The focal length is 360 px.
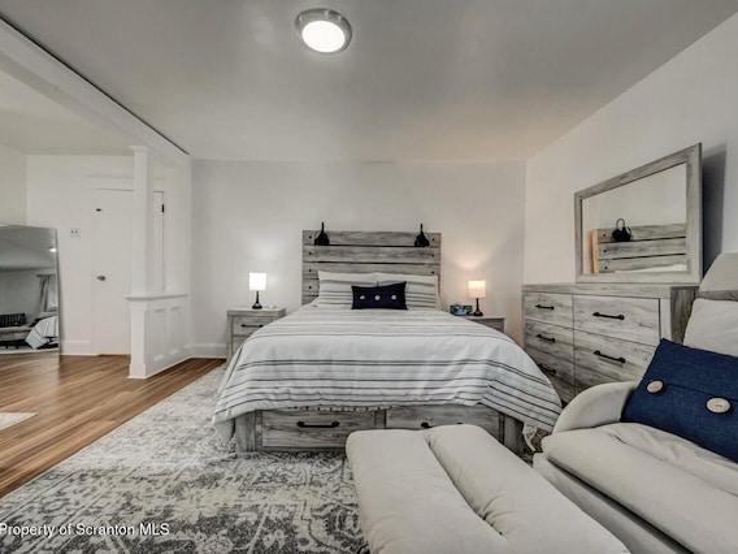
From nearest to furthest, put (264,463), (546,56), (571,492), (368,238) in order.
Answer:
(571,492), (264,463), (546,56), (368,238)

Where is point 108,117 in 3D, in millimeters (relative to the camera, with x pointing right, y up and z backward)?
(-2120, 1293, -2902)

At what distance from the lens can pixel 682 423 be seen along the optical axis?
1.22m

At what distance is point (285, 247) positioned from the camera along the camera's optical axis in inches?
173

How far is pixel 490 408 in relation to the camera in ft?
6.63

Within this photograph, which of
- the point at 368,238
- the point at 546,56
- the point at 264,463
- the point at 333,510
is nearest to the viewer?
the point at 333,510

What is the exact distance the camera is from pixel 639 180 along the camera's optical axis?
8.23 feet

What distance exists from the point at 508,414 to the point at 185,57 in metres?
2.93

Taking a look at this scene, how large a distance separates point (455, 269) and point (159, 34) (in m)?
3.51

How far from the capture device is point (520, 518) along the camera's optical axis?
0.85 m

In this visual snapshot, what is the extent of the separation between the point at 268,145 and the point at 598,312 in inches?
134

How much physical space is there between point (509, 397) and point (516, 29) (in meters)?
2.05

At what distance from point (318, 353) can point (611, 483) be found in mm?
1359

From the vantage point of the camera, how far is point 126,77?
2.59m

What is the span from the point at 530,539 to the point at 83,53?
3.33m

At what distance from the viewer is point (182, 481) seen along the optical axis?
1747 millimetres

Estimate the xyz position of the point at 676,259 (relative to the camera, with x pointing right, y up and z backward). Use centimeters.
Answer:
(181, 10, -218)

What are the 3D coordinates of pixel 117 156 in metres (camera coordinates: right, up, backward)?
(-3.14, 1.50, -4.46)

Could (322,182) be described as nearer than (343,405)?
No

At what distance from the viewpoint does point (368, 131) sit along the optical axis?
3501 mm

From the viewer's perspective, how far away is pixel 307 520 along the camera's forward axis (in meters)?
1.48

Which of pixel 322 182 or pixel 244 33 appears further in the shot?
pixel 322 182

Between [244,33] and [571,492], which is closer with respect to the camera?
[571,492]
